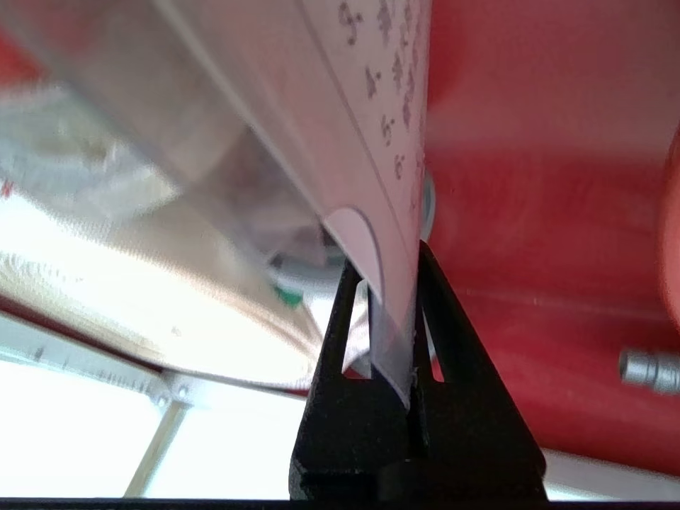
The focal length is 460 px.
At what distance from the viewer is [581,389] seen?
0.44 metres

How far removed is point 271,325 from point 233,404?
6.83 inches

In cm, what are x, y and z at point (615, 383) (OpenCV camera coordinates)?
(26.2, 12.2, 42.9)

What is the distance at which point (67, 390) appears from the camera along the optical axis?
55.2 centimetres

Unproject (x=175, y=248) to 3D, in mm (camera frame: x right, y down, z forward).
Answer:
(-82, -3, 232)

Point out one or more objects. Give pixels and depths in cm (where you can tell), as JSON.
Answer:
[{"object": "card", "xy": [348, 105]}, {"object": "metal nozzle", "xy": [673, 372], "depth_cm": 35.5}]

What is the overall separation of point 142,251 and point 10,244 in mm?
62

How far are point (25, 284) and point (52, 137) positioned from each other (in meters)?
0.18

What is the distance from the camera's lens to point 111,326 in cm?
35.7

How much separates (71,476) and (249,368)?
0.905ft

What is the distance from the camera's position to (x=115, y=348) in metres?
0.41

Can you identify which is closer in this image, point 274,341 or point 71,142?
point 71,142

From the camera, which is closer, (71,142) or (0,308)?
(71,142)

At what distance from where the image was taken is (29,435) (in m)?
0.54

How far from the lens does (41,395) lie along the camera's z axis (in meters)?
0.56

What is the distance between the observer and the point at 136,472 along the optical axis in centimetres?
47.7

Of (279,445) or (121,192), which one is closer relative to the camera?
(121,192)

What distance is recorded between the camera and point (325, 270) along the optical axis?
0.765ft
